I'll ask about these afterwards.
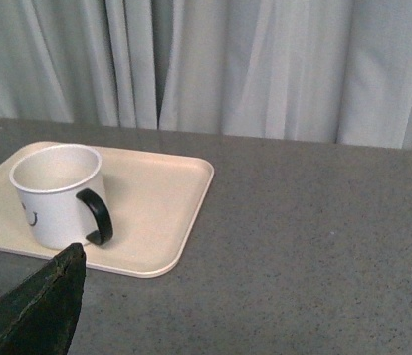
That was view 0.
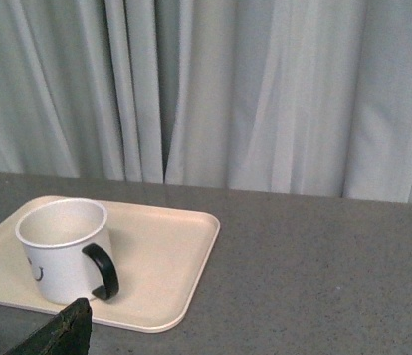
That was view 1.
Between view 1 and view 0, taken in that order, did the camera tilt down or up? down
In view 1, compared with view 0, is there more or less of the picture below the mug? less
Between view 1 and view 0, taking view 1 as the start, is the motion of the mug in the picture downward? no
